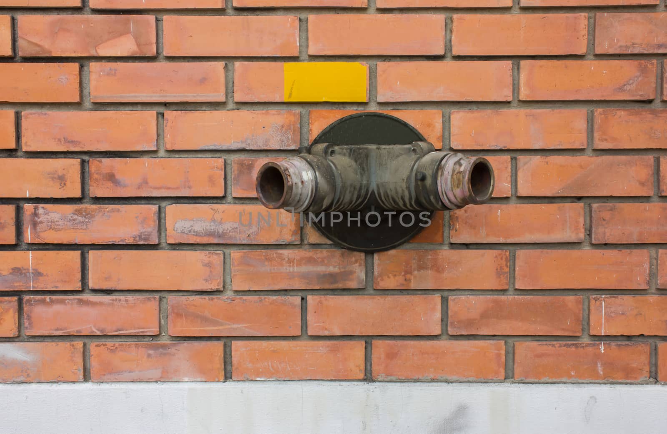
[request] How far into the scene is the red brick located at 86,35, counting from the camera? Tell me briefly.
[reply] 1076 mm from the camera.
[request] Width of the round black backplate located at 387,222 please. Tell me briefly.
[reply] The round black backplate located at 387,222: about 226 mm.
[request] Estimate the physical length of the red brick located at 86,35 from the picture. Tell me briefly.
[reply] That's around 220 mm.
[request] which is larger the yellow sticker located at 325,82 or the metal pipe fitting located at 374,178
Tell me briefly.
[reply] The metal pipe fitting, I'd say.
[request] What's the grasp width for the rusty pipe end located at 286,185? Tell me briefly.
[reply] It measures about 82 mm.
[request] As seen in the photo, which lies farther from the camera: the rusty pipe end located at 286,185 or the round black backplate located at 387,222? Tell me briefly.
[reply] I'd go with the round black backplate.
